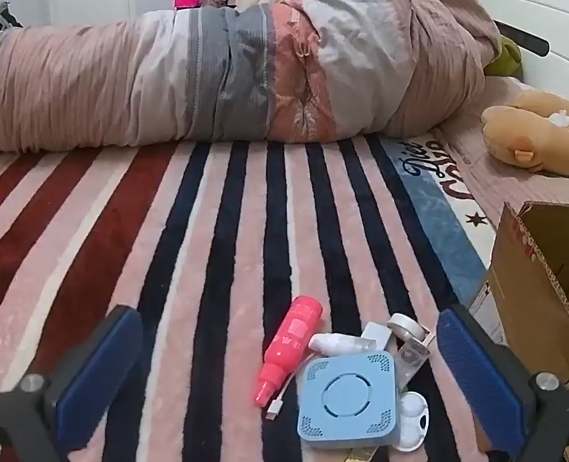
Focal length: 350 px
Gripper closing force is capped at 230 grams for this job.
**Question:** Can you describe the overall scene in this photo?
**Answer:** A gripper with two blue-padded fingers is held over a bed with a striped cover. A small group of items, including a bright pink bottle and a pale blue square device, lies between the fingers. A rolled quilt stretches across the back, with a plush toy and an open cardboard box on the right.

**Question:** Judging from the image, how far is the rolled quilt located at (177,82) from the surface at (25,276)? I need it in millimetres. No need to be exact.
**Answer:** roughly 379mm

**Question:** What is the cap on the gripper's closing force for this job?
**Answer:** The closing force is capped at 230 grams.

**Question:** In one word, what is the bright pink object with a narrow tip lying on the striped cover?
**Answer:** Bottle

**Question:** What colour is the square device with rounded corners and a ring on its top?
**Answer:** Light blue

